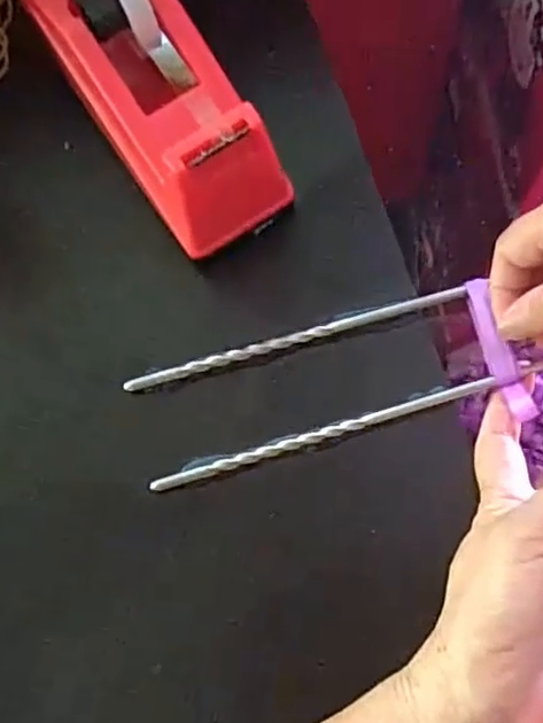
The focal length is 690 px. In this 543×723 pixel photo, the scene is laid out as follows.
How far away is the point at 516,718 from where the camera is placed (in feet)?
0.734

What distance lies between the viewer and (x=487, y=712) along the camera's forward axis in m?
0.224

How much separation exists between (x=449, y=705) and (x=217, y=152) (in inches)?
9.11

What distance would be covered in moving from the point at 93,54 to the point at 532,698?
0.317 meters

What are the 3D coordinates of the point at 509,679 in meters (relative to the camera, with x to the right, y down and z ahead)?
(0.082, 0.109, 0.224)

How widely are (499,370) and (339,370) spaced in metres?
0.340

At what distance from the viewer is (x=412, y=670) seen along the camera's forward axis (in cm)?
24.3

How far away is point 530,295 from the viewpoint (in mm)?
292

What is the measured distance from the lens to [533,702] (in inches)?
8.89

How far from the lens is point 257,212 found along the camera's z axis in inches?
13.13

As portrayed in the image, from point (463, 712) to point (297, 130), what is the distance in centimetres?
45.3

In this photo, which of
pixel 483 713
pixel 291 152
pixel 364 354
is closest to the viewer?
pixel 483 713

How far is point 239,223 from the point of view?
0.333 metres

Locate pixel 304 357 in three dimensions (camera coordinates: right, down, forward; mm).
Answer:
(32, -3, 645)

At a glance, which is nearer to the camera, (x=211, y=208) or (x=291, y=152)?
(x=211, y=208)

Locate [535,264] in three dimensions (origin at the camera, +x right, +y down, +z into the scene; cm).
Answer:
(11.4, -4.2, 29.3)

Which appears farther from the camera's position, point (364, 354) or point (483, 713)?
point (364, 354)

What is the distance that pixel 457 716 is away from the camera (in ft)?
0.740

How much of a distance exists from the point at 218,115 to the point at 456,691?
24.2 centimetres

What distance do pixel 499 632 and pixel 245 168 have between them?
8.46 inches

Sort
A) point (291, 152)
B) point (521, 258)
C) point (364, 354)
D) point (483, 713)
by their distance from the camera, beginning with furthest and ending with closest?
point (364, 354)
point (291, 152)
point (521, 258)
point (483, 713)

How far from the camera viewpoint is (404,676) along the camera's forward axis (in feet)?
0.799

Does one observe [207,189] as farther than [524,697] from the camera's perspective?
Yes
